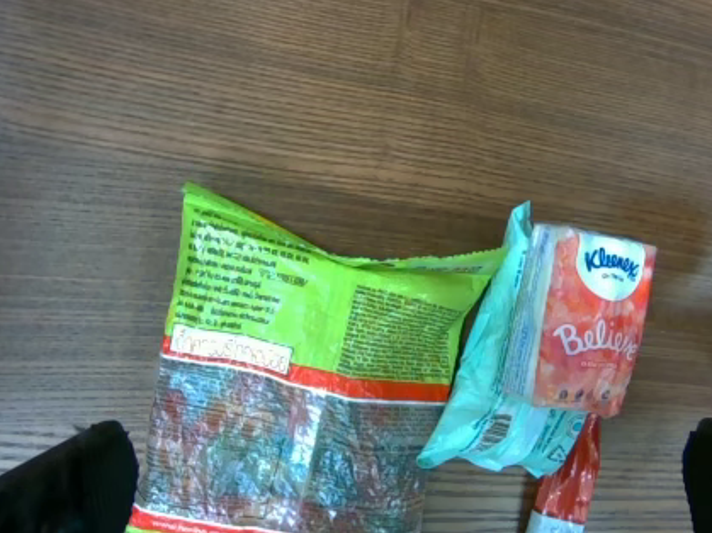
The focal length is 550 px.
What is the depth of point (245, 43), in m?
0.245
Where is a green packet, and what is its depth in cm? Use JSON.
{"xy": [311, 338], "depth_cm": 23.0}
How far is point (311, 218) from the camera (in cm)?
25.7
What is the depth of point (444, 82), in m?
0.271
